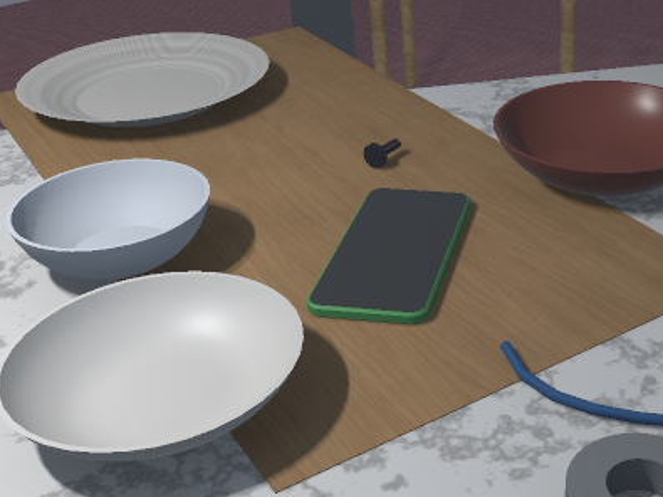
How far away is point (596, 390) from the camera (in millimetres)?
531

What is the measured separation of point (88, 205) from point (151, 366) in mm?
182

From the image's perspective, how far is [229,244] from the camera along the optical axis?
0.700 metres

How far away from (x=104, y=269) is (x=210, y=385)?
0.392ft

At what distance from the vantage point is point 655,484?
460 millimetres

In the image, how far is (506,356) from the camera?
1.831 ft

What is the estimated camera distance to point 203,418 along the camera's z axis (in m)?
0.539

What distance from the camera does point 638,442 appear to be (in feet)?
1.529

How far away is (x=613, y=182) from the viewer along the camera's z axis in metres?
0.661

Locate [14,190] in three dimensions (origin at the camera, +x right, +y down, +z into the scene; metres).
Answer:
(-0.229, -0.043, 0.800)

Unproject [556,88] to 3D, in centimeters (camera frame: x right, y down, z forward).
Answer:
(17.4, -12.5, 78.7)

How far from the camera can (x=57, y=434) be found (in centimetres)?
53.0

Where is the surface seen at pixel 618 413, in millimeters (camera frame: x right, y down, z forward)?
(143, 83, 504)

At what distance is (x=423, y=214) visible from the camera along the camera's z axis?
69.4 cm
